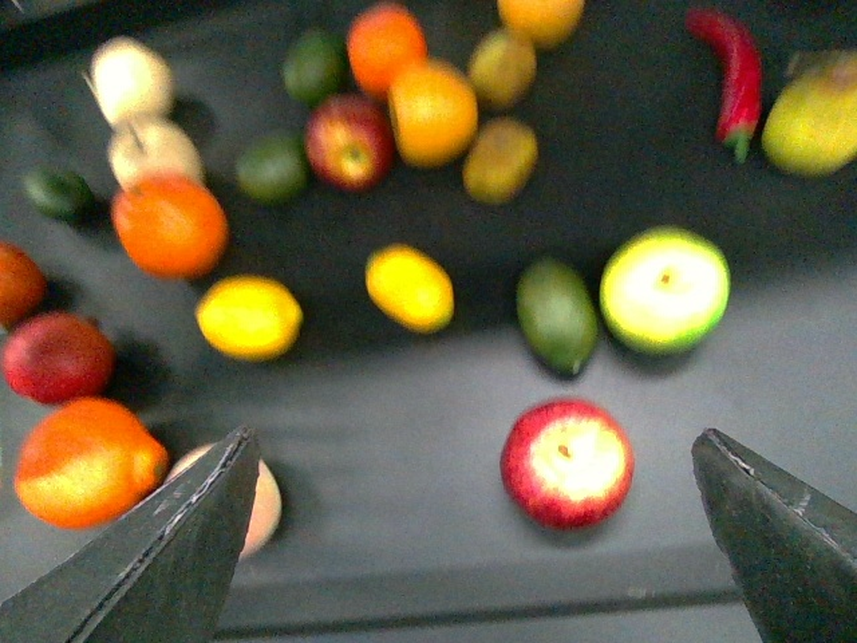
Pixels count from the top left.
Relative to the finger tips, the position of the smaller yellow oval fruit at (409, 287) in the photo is higher.
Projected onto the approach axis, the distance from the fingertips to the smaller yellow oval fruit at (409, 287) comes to 304 millimeters.
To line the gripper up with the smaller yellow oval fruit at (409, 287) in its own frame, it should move 24 millimeters left and 113 millimeters down.
